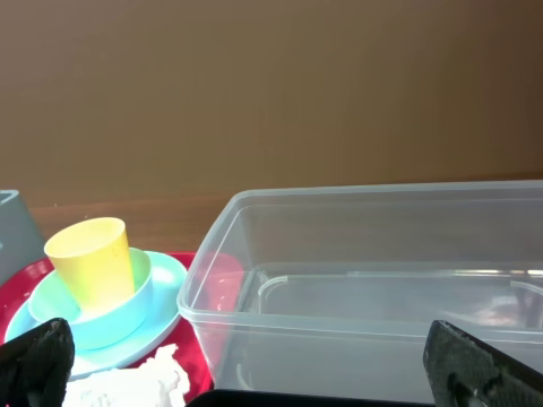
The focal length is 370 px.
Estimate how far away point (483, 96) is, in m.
0.517
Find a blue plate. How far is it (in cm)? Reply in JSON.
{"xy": [108, 357], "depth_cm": 32.2}
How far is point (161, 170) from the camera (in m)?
0.643
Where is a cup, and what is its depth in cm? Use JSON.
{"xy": [87, 249], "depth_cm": 35.6}
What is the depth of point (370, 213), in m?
0.358
